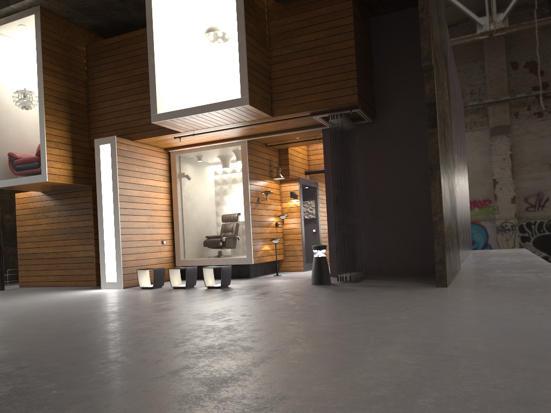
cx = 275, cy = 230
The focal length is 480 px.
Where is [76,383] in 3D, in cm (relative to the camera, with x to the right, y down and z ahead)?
(-124, 95, 297)

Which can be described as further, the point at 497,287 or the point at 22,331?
the point at 497,287

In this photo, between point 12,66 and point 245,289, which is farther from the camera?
point 12,66

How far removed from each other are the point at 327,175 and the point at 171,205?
381 cm

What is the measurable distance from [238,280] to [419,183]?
4.12 meters

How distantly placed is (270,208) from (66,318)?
6226 mm

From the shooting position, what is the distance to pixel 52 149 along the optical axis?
31.5 ft

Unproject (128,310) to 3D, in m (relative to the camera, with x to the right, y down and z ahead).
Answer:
(-1.92, 1.05, 6.24)

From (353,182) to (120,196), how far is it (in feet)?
15.3

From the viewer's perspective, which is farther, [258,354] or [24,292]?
[24,292]

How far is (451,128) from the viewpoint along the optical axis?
383 inches

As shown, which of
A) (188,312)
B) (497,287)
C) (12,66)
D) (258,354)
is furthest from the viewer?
(12,66)

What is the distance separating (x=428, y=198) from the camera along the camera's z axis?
8933 mm

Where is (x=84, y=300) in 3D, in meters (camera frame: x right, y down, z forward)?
(-3.08, 1.14, 7.70)

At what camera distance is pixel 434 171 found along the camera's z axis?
6.98m

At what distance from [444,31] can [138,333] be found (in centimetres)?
854

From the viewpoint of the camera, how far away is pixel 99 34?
10933 mm

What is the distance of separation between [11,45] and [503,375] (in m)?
11.7

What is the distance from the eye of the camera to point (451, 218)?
333 inches

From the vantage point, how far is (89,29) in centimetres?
1069

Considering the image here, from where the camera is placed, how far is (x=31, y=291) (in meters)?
10.2

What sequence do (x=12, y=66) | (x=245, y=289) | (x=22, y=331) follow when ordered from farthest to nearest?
(x=12, y=66), (x=245, y=289), (x=22, y=331)

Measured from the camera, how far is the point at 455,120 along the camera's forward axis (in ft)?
40.8
